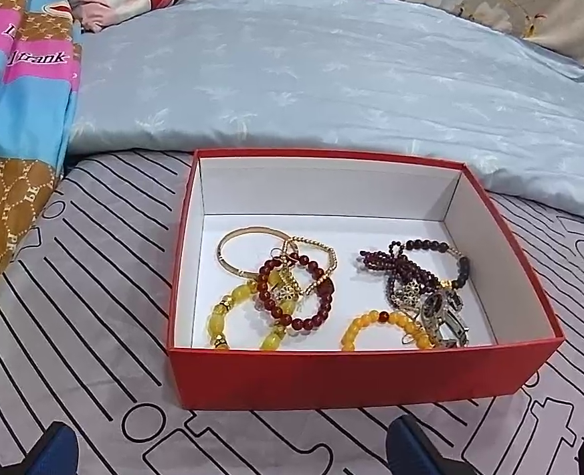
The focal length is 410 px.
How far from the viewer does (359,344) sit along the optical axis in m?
0.26

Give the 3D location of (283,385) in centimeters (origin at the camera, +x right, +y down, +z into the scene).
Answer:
(-0.3, 7.4, 19.9)

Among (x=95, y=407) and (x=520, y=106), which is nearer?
(x=95, y=407)

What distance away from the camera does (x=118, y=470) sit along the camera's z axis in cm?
18.2

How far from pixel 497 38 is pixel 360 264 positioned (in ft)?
3.26

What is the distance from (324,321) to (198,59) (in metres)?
0.45

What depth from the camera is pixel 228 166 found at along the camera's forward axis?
31.9 cm

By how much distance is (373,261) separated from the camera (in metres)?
0.31

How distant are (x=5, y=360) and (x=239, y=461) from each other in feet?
0.56

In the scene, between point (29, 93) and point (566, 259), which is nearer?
point (566, 259)

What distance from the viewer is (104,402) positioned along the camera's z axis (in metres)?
0.21

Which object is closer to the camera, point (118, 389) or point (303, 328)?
point (118, 389)

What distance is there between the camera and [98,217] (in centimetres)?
33.5

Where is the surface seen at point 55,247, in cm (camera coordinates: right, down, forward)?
(-19.6, 0.3, 30.4)

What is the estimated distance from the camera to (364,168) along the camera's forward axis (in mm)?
331

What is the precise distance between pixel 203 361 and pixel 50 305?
0.506 ft

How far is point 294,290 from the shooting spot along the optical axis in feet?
0.92

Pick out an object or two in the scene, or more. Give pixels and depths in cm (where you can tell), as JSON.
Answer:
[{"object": "pale blue quilt", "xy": [329, 90], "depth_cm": 49.2}, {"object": "orange bead bracelet", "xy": [386, 324]}, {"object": "yellow bead bracelet", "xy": [238, 316]}, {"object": "dark red bead bracelet", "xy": [295, 299]}, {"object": "thin gold bangle", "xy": [236, 255]}, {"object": "red box", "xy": [362, 379], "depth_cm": 20.1}]
